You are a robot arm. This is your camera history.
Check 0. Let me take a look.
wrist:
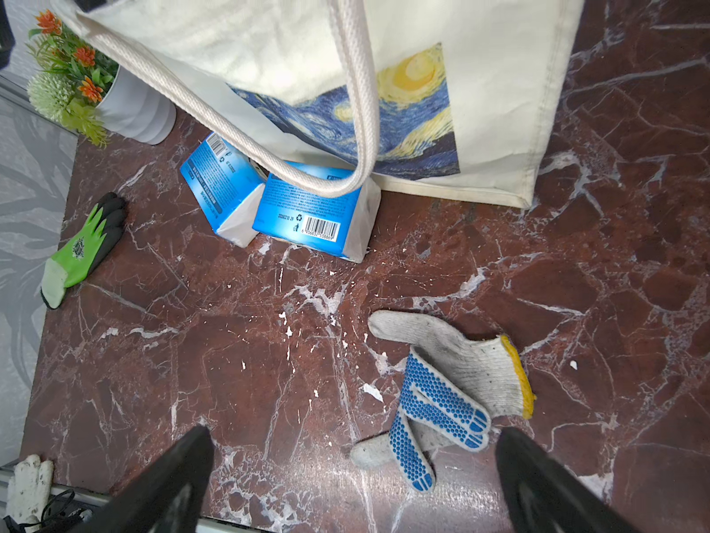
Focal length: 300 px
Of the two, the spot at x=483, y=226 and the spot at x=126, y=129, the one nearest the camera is the spot at x=483, y=226.
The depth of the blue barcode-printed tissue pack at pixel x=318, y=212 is 33.6 cm.
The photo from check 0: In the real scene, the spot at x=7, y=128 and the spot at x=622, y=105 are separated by 109.8 cm, point to point.
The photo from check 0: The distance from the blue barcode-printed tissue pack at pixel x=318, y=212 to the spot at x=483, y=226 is 18.8 cm.
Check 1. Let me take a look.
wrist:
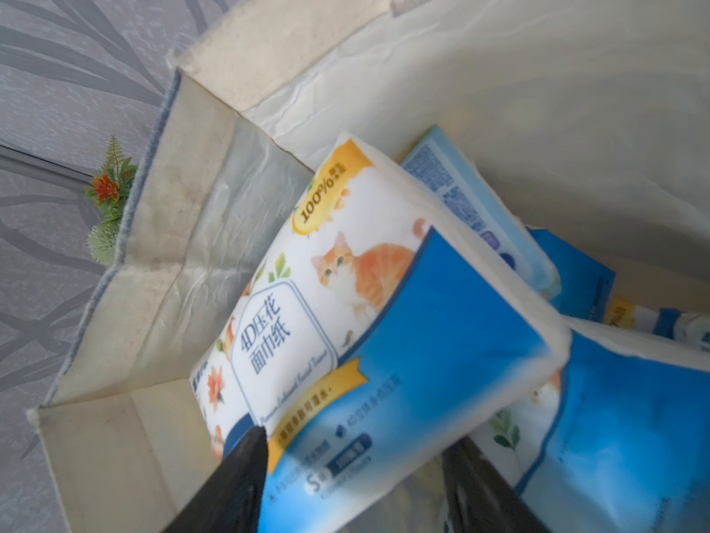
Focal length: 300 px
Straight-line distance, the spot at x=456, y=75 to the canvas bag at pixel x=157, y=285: 16.3 cm.
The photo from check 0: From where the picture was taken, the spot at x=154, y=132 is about 55.5 cm away.
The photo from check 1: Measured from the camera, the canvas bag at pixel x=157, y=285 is 13.3 cm away.
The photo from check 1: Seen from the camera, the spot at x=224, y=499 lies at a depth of 6.4 cm.
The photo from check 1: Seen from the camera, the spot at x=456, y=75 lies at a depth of 14.0 cm.
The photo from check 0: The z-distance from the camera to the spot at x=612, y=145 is 31.1 cm.
